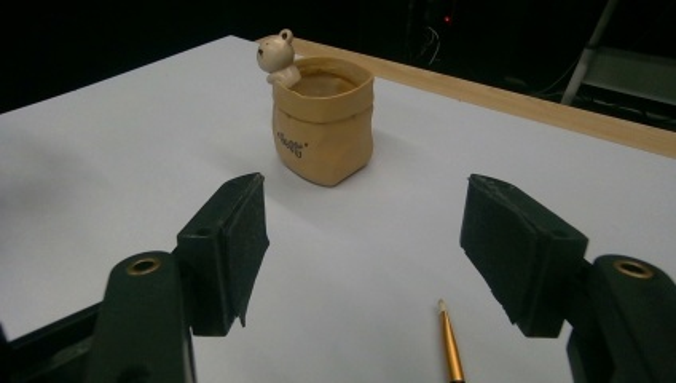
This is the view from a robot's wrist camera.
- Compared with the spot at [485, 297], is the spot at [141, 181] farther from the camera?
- yes
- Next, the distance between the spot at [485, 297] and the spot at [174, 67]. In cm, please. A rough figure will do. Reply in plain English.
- Straight-line distance, the spot at [485, 297] to the spot at [174, 67]: 48 centimeters.
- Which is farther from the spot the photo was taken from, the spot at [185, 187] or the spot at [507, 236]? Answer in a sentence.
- Between the spot at [185, 187] and the spot at [507, 236], the object deeper in the scene is the spot at [185, 187].
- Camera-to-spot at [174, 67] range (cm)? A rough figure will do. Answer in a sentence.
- The spot at [174, 67] is at a depth of 48 centimeters.
